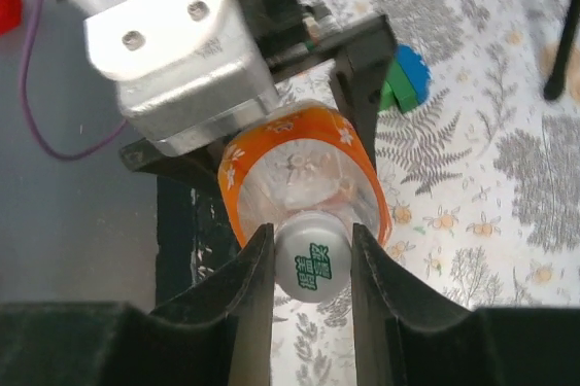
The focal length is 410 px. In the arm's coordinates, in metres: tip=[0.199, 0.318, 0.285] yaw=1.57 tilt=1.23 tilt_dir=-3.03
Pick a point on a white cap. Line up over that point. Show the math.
White cap: at (313, 248)
Going straight down, the gripper lands at: (315, 233)
Offset right in the picture ≈ 0.001 m
Offset up in the picture ≈ -0.007 m
Picture right, in the arm's axes = (cos(yaw), sin(yaw)) = (cos(1.57), sin(1.57)) = (0.001, 1.000)
Picture up, in the arm's axes = (-sin(yaw), cos(yaw)) = (-1.000, 0.001)
Move = offset right × picture right + offset up × picture up = 0.001 × (0.001, 1.000) + (-0.007) × (-1.000, 0.001) = (0.007, 0.001) m
Goal = tip + move = (0.199, 0.318) + (0.007, 0.001) = (0.206, 0.319) m
Distance to move = √(0.007² + 0.001²) = 0.007 m
Lined up already (within 0.02 m)? 0.007 < 0.02, so yes
